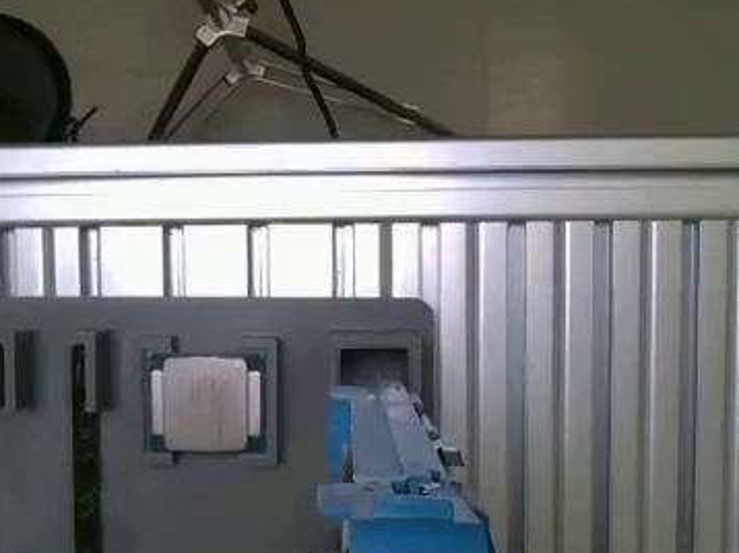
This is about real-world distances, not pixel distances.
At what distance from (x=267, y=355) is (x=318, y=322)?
0.028 m

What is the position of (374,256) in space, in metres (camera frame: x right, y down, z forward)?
(0.002, -0.009, 0.379)

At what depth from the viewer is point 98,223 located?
1.227ft

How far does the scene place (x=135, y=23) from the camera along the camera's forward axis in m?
1.146

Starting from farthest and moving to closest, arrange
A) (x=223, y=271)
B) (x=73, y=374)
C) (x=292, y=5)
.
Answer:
(x=292, y=5) > (x=223, y=271) > (x=73, y=374)

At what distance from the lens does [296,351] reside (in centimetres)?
36.5

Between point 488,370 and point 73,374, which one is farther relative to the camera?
point 488,370

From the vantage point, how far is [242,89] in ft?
3.569

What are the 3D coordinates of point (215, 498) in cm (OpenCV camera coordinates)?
(-7.0, 10.0, 36.1)

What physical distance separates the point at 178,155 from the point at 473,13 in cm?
89.9

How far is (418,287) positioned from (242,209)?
0.289ft

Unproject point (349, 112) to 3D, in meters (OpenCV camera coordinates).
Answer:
(-0.028, -0.220, 1.122)

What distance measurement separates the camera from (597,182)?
385 millimetres

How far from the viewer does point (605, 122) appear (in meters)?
1.187

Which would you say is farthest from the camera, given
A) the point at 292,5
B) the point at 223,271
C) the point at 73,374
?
the point at 292,5

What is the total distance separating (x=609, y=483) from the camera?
0.379m

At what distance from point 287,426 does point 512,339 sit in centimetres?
11.1

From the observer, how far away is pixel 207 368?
353mm

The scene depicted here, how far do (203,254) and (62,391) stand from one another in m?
0.088

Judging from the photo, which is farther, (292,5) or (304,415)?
(292,5)

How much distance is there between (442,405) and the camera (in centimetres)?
37.5

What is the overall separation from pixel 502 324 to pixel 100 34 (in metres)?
0.950
